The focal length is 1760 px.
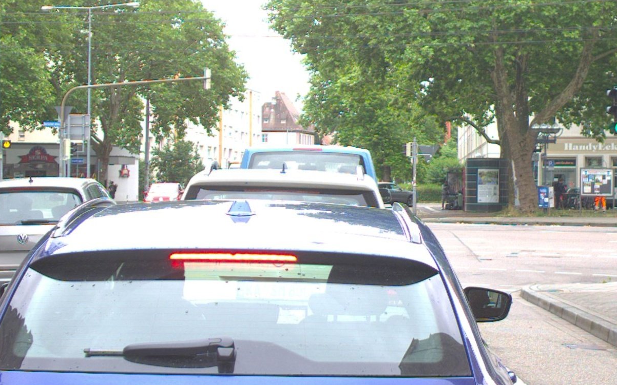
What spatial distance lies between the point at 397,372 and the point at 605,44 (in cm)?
7134

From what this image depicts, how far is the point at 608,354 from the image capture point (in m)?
16.4

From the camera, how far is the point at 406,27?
69080mm

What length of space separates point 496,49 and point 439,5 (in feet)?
35.3

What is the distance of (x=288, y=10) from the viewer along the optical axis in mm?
74027

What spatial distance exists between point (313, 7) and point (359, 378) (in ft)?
227

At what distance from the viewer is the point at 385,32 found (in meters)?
69.9

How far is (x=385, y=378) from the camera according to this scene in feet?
14.7

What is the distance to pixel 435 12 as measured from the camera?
225ft

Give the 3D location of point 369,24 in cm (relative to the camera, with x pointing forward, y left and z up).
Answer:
(7576, -262, 720)

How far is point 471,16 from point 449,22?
997 millimetres

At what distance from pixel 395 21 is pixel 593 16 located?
775 centimetres

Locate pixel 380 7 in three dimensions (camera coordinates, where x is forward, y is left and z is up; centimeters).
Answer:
(7125, -289, 745)

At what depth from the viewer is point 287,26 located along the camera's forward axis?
7423cm

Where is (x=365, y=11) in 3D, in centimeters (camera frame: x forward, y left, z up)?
(7801, -252, 798)

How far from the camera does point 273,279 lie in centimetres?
466

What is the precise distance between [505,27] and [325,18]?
7503 mm

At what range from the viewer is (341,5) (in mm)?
72056
